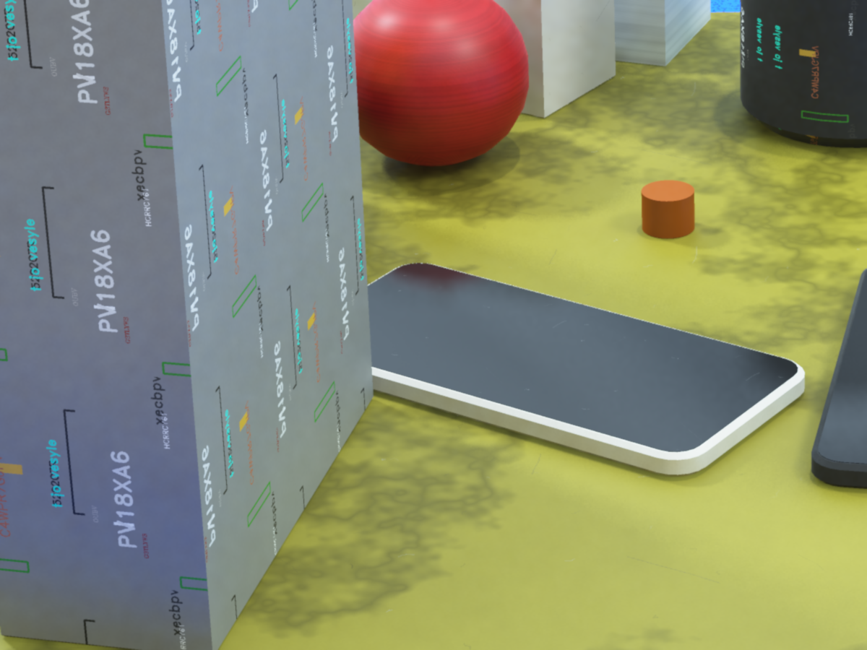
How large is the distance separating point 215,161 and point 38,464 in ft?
0.32

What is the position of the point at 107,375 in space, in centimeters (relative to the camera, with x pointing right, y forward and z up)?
(-8.7, 93.9, -1.3)

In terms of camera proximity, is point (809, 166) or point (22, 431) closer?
point (22, 431)

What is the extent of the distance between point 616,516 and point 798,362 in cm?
11.5

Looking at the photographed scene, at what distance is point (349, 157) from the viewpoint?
3.484 ft

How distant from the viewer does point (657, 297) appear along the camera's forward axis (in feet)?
3.83

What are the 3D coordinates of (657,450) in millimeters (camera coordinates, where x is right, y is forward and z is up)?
(67, 1053, -37)

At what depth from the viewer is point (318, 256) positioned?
40.88 inches

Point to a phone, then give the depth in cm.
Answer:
(569, 370), 110.3 cm

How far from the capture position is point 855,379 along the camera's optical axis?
1090 mm

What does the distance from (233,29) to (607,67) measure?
1.356ft

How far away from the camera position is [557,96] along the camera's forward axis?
4.314ft

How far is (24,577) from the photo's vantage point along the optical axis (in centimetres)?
97.4

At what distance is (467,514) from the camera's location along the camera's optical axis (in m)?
1.04

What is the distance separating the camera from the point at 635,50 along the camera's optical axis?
4.452 ft

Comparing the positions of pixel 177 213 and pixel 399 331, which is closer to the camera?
pixel 177 213

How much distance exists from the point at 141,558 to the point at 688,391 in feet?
0.68
